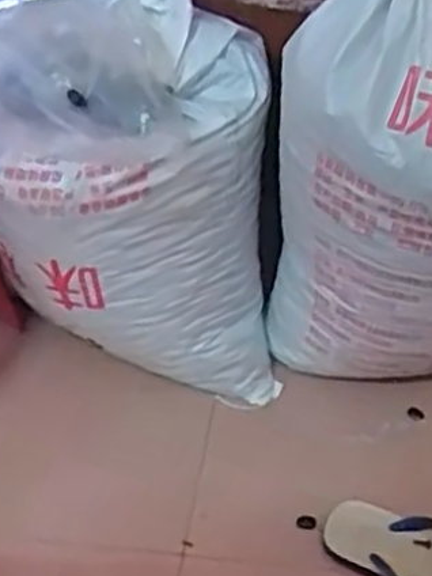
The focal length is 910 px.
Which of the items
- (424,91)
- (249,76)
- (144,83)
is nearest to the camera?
(424,91)

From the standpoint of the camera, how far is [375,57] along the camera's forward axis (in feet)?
2.843

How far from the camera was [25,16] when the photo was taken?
952 mm

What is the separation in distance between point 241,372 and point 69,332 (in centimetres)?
21.8

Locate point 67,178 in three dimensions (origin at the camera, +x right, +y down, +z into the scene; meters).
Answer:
(-0.149, -0.109, 0.950)

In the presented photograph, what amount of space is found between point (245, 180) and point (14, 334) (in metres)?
0.352

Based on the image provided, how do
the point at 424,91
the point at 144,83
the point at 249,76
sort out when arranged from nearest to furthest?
1. the point at 424,91
2. the point at 144,83
3. the point at 249,76

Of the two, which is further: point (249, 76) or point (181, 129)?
point (249, 76)

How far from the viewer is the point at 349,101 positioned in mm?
879

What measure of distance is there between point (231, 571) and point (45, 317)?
0.395 m

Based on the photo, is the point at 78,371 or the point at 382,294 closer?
the point at 382,294

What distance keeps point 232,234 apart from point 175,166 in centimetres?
14.1

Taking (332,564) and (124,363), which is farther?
(124,363)

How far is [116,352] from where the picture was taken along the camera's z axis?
3.672 ft

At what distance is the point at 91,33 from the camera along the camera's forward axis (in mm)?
938

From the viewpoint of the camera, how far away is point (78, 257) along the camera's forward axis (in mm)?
993

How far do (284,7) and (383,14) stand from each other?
22.2cm

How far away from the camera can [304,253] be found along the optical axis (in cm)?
102.9

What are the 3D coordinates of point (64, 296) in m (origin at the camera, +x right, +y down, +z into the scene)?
(-0.169, 0.011, 1.047)

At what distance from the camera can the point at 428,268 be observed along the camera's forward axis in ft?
3.034

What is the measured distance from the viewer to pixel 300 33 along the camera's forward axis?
3.153 ft

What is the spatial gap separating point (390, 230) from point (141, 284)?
0.285 metres

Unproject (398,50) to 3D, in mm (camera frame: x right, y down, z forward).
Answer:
(174, -225, 864)
